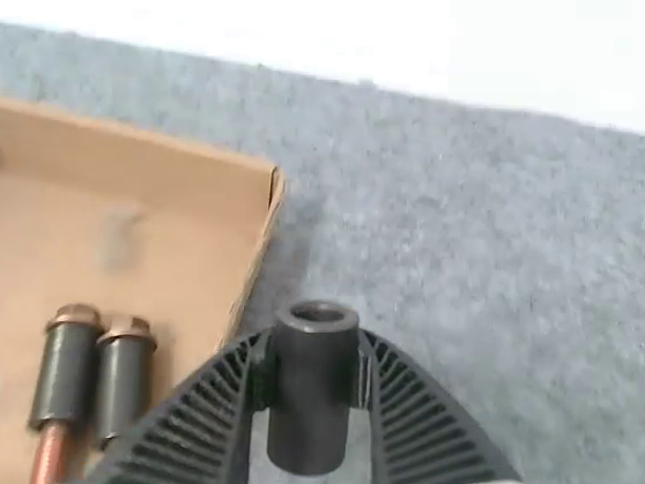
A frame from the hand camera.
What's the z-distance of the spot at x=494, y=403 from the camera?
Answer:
20.2 cm.
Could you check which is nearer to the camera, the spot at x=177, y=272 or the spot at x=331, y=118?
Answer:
The spot at x=177, y=272.
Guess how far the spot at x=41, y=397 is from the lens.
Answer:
17.8 cm.
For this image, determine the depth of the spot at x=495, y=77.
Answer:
32.0 cm.
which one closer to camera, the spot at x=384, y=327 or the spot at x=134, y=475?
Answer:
The spot at x=134, y=475.
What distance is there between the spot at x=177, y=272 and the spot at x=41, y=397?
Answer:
7.4 cm.
